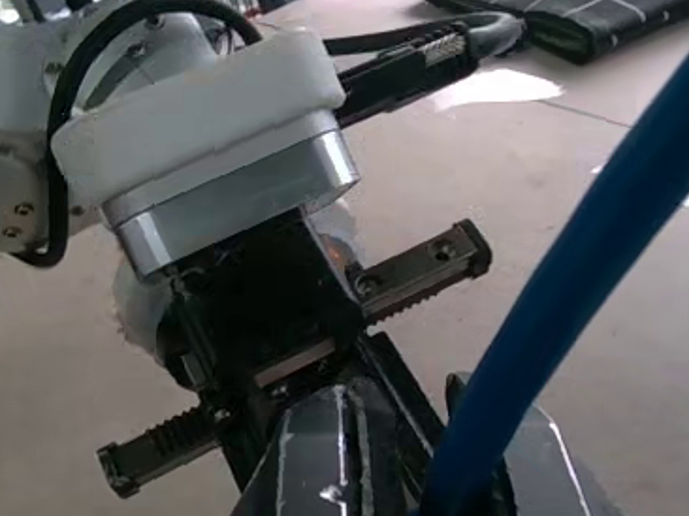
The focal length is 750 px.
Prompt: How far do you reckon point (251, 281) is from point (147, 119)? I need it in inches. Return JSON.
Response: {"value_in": 1.7}

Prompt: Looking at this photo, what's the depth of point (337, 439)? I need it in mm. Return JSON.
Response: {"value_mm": 74}

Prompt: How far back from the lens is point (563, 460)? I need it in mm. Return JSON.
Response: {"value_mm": 72}

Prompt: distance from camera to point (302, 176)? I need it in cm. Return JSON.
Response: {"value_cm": 13.6}

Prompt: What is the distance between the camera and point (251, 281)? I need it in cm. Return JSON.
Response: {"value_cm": 15.8}

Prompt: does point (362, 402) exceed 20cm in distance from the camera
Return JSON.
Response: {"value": false}

